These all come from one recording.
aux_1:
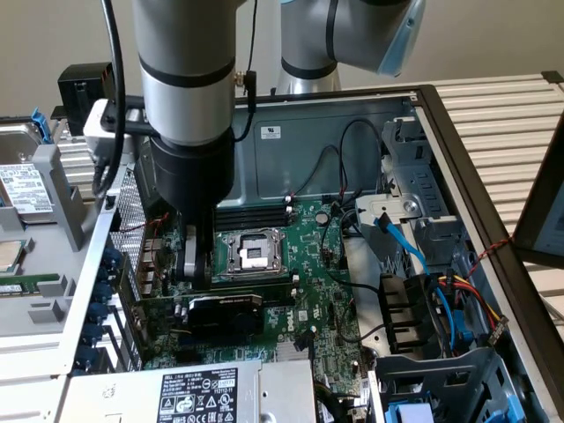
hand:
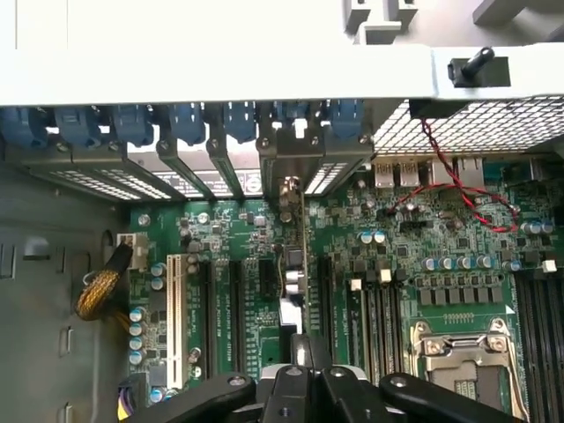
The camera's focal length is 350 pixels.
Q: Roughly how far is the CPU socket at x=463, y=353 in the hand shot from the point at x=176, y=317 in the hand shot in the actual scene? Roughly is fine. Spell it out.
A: Eight inches.
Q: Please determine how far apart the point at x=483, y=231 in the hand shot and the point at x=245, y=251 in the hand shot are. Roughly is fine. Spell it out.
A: Seven inches.
